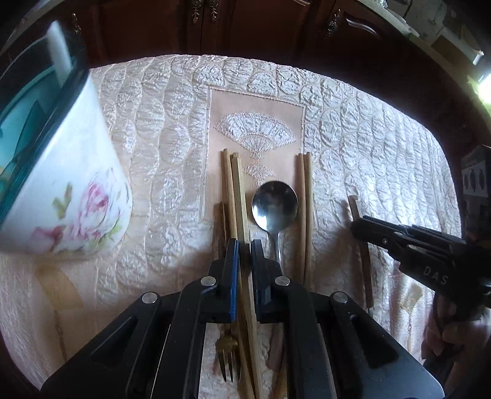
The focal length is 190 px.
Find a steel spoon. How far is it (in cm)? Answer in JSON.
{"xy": [274, 203], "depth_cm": 14.7}
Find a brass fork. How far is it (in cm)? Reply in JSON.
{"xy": [228, 350], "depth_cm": 10.7}
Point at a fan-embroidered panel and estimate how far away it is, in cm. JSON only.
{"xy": [256, 129], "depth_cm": 17.5}
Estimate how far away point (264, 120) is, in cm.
17.5
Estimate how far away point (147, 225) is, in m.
0.134
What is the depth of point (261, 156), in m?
0.172
